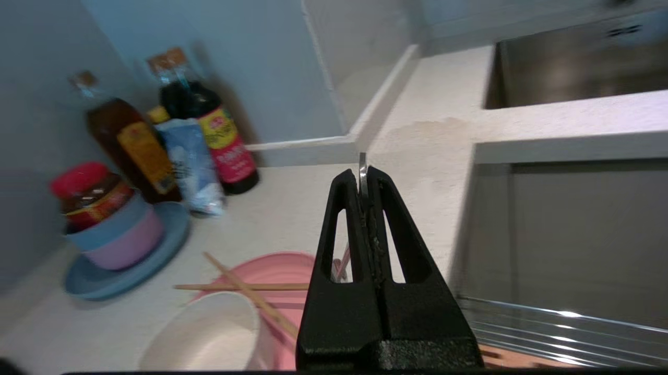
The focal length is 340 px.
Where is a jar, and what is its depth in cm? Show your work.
Location: (91, 189)
Opposite edges: (75, 167), (107, 217)
Apparent size = √((107 - 75)² + (217 - 167)²) = 59 px
Actual size ≈ 8.4 cm
Distance = focal length × actual size / apparent size = 340 × 8.4 / 59 = 48.4 cm
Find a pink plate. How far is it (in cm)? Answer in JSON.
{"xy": [279, 267], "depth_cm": 38.4}
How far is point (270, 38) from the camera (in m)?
0.50
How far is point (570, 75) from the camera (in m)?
0.86
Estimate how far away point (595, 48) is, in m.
0.80
